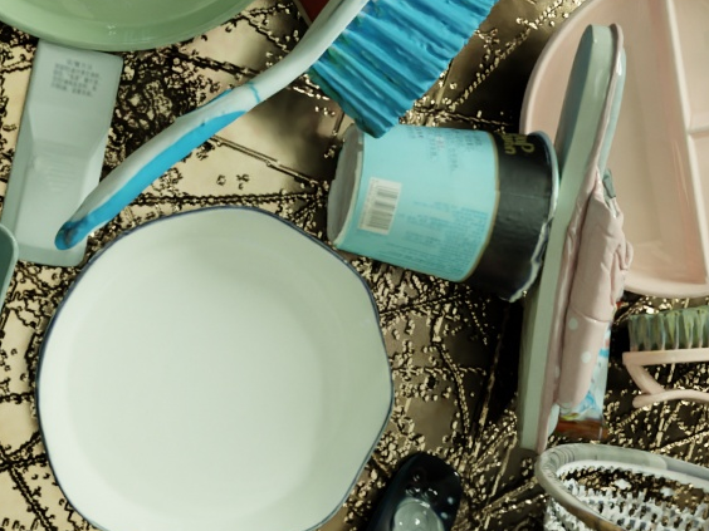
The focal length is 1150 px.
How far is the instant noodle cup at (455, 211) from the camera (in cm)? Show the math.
Edges: (327, 208), (553, 208)
True size: about 13.9 cm
Size in pixels = 553 - 327 = 226 px
Distance from the camera = focal length * true size / size in pixels = 1150 * 13.9 / 226 = 70.7 cm
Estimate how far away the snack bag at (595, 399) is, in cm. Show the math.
Edges: (613, 323), (592, 441)
True size: about 8.2 cm
Size in pixels = sqrt((613 - 592)^2 + (441 - 323)^2) = 120 px
Distance from the camera = focal length * true size / size in pixels = 1150 * 8.2 / 120 = 78.6 cm
